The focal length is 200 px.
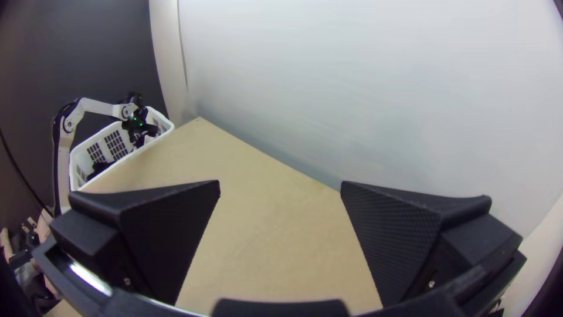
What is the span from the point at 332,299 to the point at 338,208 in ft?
0.799

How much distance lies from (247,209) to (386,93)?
0.462 m

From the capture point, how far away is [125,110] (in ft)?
1.718

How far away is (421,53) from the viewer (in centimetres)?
35.4

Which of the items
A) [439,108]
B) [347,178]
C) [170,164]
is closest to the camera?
[439,108]

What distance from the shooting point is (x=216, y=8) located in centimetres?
67.8

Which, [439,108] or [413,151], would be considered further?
[413,151]

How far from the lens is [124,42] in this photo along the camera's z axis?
41.42 inches

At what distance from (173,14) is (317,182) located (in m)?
1.159

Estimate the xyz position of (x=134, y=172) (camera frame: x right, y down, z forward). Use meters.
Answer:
(-0.510, 0.132, 0.549)

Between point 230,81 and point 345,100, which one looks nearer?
point 345,100

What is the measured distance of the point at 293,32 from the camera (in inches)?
21.39

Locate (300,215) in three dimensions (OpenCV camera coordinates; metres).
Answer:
(0.047, 0.204, 0.476)

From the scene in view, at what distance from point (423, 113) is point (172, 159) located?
0.774 meters

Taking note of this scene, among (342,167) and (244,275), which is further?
(342,167)

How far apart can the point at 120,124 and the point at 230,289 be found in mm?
987

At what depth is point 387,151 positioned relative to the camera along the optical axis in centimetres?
52.4

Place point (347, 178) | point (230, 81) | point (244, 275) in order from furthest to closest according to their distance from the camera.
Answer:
point (230, 81) → point (347, 178) → point (244, 275)

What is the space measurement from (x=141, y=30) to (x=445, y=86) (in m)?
1.798

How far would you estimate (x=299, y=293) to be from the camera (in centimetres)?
31.4

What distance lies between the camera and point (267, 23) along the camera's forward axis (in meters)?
0.578

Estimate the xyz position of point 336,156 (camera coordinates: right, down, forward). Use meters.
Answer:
(0.183, 0.073, 0.652)

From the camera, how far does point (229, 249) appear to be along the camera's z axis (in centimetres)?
39.1
